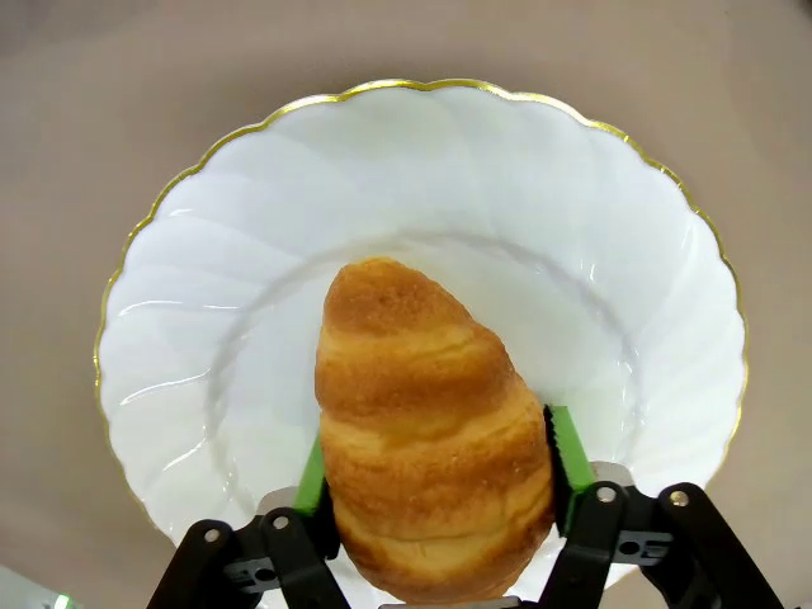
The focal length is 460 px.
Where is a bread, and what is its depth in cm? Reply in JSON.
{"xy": [435, 451], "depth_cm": 9.8}
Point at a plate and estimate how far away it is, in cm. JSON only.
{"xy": [567, 240], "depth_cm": 11.5}
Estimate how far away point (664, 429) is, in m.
0.14
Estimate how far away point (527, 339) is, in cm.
12.9
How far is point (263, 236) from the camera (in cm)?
11.6
